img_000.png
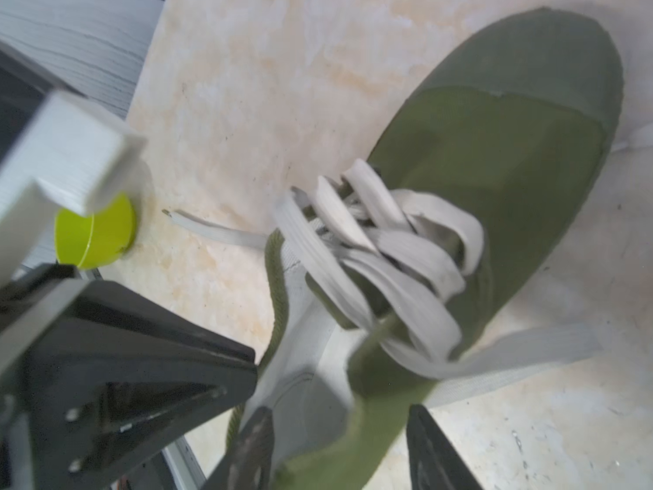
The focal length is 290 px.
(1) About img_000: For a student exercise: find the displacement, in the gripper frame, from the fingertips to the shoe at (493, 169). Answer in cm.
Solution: 5.7 cm right, 6.0 cm up, 5.1 cm forward
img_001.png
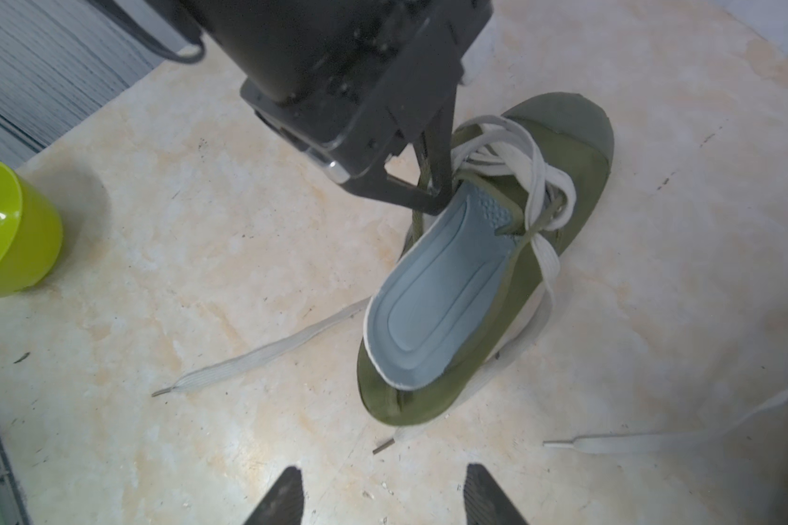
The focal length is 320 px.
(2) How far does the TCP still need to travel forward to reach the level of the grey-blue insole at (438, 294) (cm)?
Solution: about 9.3 cm
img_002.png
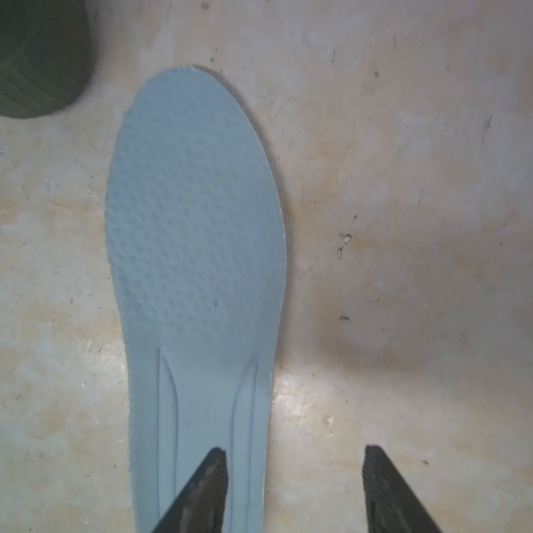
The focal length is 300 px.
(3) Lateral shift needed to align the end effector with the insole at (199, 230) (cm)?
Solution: 4.7 cm left
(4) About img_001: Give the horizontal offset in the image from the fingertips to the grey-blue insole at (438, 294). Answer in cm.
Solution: 2.8 cm right
